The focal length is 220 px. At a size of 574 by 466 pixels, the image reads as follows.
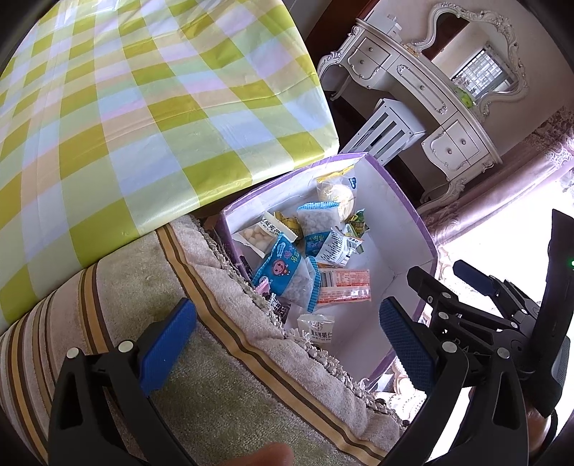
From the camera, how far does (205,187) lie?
17.4 centimetres

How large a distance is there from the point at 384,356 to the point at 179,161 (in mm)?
307

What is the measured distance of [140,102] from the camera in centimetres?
17.5

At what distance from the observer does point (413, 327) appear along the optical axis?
0.08m

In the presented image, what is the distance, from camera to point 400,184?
1566 mm

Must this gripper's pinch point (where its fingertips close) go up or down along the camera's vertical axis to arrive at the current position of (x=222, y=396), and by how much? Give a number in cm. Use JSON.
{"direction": "down", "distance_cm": 3.4}

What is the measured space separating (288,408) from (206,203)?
164 mm

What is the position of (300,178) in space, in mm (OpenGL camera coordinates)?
(17, 84, -300)

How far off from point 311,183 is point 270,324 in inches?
10.27

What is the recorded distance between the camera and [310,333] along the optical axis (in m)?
0.28

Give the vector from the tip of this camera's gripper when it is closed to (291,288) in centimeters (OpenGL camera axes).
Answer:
(0.5, -2.8, -14.7)

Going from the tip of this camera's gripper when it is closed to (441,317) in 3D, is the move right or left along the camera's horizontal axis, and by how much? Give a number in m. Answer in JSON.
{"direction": "right", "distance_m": 0.087}

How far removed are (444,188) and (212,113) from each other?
169.7cm

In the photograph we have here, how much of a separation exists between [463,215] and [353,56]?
1.12 metres

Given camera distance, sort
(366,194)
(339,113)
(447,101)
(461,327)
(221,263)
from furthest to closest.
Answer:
1. (339,113)
2. (447,101)
3. (366,194)
4. (221,263)
5. (461,327)

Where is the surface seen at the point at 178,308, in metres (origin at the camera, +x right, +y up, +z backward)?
(-0.050, -0.032, -0.090)

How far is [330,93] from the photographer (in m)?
1.57

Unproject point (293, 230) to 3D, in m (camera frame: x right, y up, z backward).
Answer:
(0.009, 0.012, -0.326)

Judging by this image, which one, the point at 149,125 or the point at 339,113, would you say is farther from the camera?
the point at 339,113

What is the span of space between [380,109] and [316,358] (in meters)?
1.18

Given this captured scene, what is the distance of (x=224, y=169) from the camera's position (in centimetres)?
18.8

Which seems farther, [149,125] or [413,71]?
[413,71]

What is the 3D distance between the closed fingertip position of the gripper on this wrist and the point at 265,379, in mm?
54

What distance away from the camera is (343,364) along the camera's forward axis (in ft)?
0.87

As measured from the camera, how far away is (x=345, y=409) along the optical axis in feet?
0.29

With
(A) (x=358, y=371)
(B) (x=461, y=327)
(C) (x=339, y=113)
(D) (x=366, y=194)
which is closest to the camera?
(B) (x=461, y=327)
